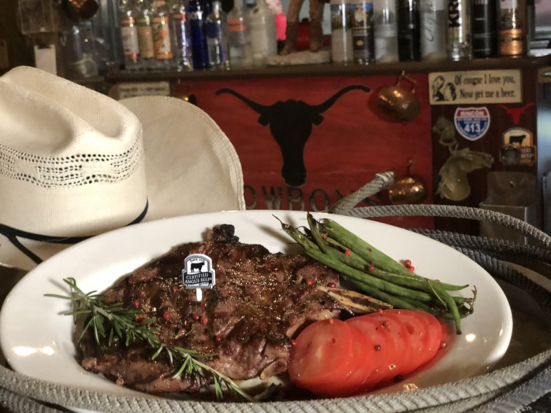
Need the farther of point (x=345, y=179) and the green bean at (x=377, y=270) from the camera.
point (x=345, y=179)

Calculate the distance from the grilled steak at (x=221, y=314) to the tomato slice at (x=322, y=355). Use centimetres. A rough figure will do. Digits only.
10

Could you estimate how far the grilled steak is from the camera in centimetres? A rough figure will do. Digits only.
72

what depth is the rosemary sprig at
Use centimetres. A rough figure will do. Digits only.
69

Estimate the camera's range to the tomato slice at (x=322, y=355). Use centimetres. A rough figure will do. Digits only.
66

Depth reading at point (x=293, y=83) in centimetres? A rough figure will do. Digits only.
171

